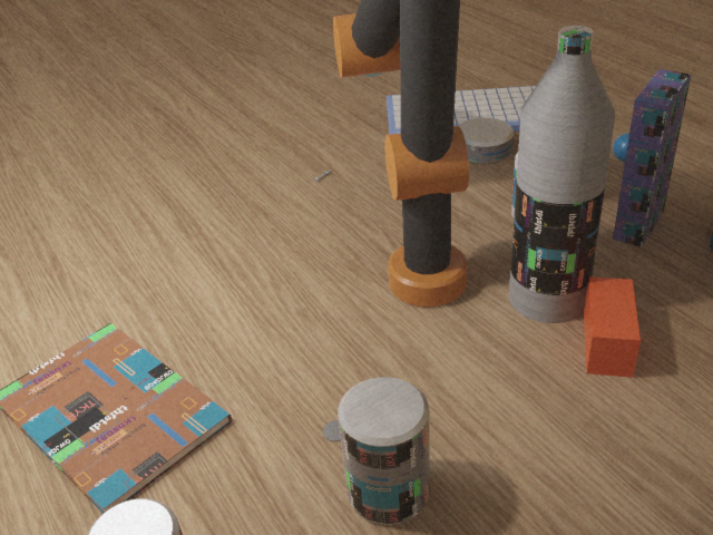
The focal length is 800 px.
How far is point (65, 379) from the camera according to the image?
836 mm

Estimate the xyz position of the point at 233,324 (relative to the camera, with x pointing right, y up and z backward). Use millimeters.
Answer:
(-140, -65, -906)

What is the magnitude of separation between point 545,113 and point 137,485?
50.6 centimetres

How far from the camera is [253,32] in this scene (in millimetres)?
1617

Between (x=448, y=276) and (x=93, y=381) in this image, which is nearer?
(x=93, y=381)

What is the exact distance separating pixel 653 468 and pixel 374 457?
0.873 ft

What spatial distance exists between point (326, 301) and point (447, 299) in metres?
0.139

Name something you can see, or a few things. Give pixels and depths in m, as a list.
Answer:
- book (111,415): 0.792 m
- can (386,449): 0.622 m
- box (651,155): 0.898 m

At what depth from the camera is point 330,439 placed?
762 millimetres

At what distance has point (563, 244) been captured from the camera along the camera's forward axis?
0.809m

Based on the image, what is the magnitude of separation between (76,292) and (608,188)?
0.702 meters

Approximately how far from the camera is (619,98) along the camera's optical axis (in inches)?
50.57

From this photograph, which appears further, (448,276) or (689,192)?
(689,192)

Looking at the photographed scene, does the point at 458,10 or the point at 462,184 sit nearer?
the point at 458,10

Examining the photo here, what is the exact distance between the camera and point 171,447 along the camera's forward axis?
2.474ft

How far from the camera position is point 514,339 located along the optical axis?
33.77 inches

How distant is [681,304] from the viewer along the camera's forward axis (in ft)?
2.900

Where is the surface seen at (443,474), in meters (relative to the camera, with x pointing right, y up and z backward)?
(0.079, -0.187, -0.724)
